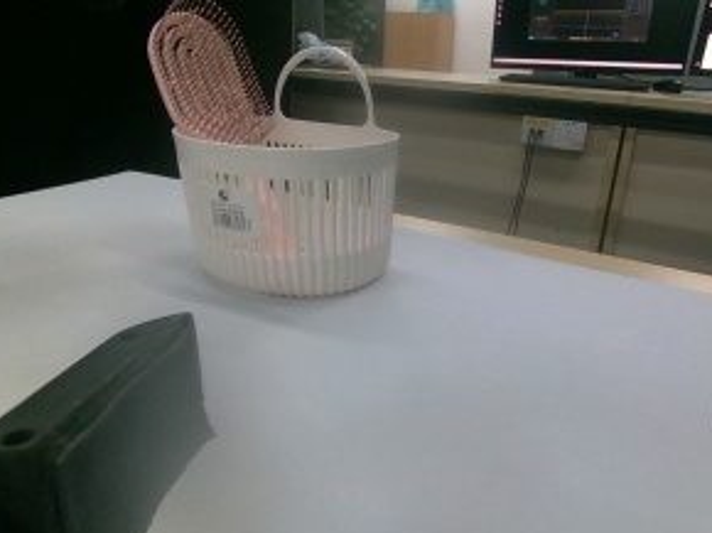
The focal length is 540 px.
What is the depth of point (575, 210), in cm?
150.7
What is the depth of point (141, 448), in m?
0.07
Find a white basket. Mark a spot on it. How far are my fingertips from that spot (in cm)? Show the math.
Where the fingertips would meet: pixel (453, 324), depth ≈ 11.2 cm
White basket: pixel (290, 195), depth ≈ 32.5 cm
Forward = object depth - fingertip depth = 32.5 - 11.2 = 21.3 cm
Right of the fingertips ≈ -8.2 cm
Down from the fingertips ≈ -6.6 cm
Straight-line distance = √(forward² + right² + down²) = √(21.3² + (-8.2)² + (-6.6)²) = 23.8 cm
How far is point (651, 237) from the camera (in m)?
1.47
